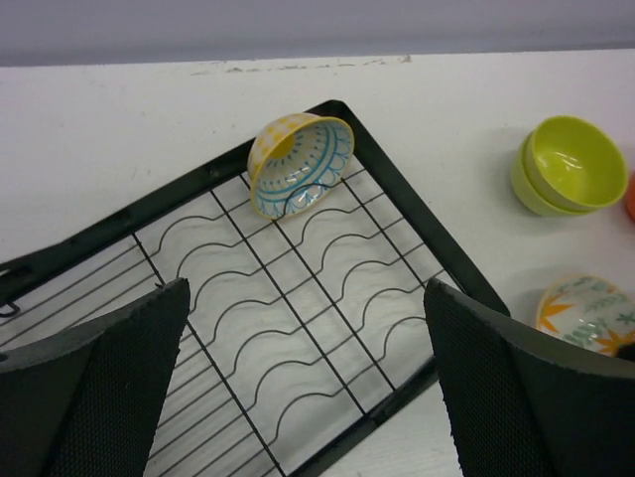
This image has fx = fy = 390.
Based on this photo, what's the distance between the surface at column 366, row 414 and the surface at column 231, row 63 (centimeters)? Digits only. 43.7
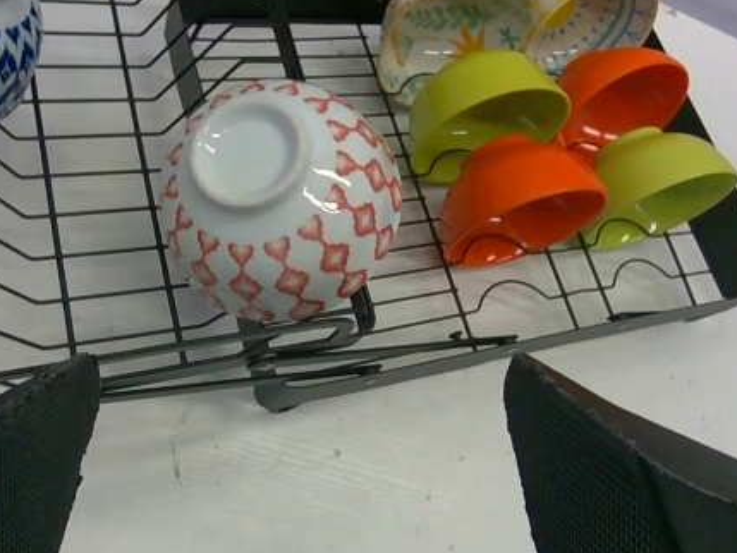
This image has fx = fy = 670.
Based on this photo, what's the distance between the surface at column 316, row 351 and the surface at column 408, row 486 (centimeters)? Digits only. 16.1
